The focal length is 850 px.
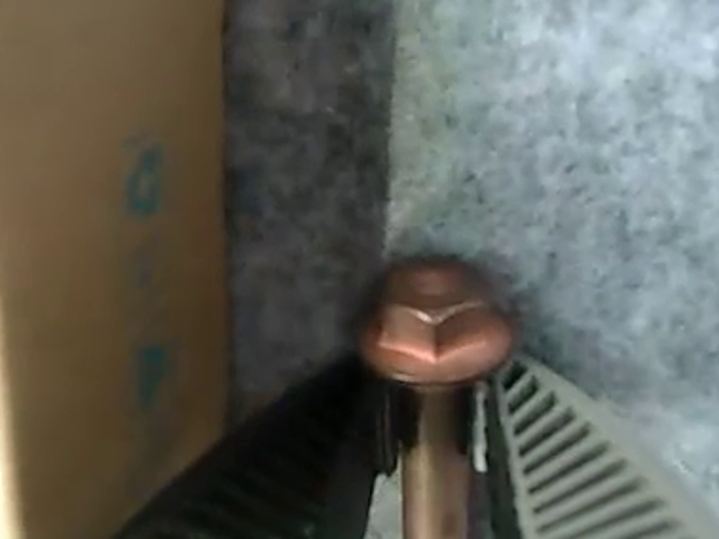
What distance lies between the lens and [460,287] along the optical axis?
107mm

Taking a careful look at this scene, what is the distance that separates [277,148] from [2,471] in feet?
0.17

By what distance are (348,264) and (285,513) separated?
0.117ft

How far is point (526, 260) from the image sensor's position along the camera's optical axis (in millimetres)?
112

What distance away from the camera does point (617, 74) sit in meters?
0.10

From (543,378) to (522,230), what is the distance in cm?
2.0

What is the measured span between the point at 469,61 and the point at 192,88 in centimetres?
3.3

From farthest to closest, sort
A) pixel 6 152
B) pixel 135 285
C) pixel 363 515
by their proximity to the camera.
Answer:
pixel 363 515 → pixel 135 285 → pixel 6 152

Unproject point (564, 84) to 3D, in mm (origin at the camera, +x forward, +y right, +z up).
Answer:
(101, 25, 22)

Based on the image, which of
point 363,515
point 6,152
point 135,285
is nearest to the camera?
point 6,152

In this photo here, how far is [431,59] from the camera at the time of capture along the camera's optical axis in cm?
10.4

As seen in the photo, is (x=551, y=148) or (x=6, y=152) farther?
(x=551, y=148)

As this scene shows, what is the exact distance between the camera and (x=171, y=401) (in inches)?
4.26

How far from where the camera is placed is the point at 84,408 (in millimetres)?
86

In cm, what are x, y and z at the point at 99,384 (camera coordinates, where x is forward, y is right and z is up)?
(8.8, -2.5, -1.1)

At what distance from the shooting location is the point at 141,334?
0.10m

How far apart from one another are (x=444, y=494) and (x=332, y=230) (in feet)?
0.13

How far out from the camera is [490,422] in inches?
4.36

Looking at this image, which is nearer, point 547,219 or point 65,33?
point 65,33

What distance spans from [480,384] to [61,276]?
59 millimetres

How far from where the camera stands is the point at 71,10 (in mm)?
71

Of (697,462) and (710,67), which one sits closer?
(710,67)

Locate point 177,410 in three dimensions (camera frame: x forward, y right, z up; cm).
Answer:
(11.1, -2.2, -1.8)
